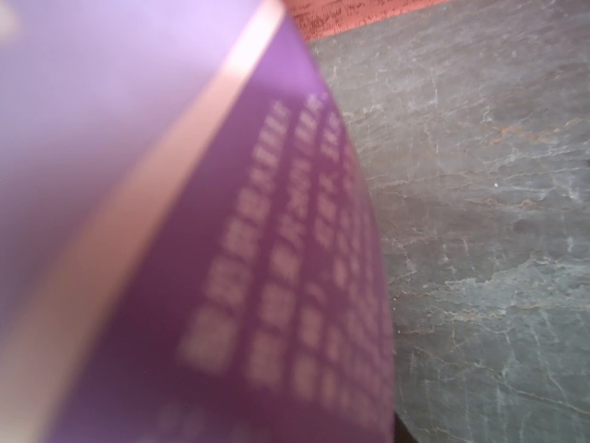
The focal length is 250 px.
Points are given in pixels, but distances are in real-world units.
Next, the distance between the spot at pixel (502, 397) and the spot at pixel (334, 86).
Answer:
38.2 cm
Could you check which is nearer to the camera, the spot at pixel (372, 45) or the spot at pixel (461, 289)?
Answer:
The spot at pixel (461, 289)
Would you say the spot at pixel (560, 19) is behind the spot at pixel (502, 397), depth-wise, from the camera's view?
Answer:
Yes
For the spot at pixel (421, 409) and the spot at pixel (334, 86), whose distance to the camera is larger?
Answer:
The spot at pixel (334, 86)
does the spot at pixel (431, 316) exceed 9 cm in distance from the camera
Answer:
Yes
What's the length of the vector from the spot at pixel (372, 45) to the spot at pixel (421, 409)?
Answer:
45.9 cm
